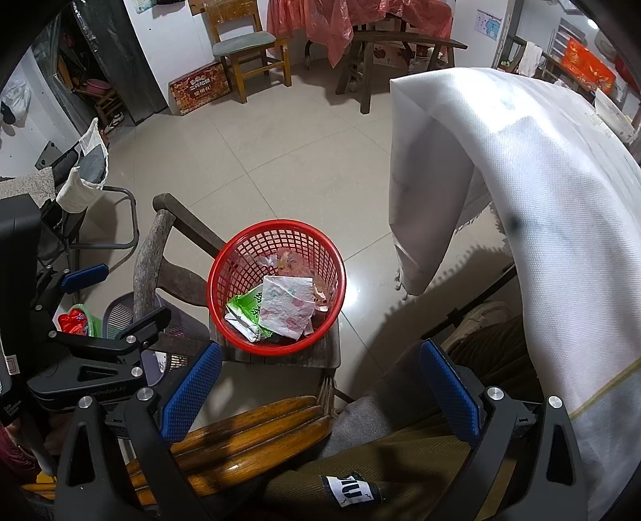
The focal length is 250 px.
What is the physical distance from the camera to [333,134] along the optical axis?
92.0cm

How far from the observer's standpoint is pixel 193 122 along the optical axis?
115.7cm

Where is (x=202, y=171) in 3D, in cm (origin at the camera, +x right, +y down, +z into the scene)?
(-55.7, -46.5, 97.8)

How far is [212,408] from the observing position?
65.0 cm

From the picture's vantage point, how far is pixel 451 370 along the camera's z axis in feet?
0.261

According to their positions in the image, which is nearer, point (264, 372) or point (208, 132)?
point (264, 372)

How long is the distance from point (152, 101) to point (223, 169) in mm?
1141

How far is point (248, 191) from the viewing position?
886mm

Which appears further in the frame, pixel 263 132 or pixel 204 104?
pixel 204 104

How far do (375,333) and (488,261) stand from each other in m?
0.443

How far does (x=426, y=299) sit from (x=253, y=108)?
125.7 centimetres

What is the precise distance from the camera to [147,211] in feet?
3.143

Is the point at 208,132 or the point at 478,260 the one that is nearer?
the point at 478,260

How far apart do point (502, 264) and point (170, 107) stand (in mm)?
2083

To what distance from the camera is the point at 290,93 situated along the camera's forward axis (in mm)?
1086

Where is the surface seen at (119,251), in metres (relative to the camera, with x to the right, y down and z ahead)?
(-0.975, -0.097, 0.882)

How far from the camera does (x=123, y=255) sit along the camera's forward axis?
2.863 feet

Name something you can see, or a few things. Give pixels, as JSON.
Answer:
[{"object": "white cloth", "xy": [541, 192]}, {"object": "floral white wrapper", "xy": [287, 305]}, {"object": "red mesh basket", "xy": [224, 265]}, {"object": "old wooden chair", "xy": [150, 257]}, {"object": "green-and-white packet", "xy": [246, 311]}]
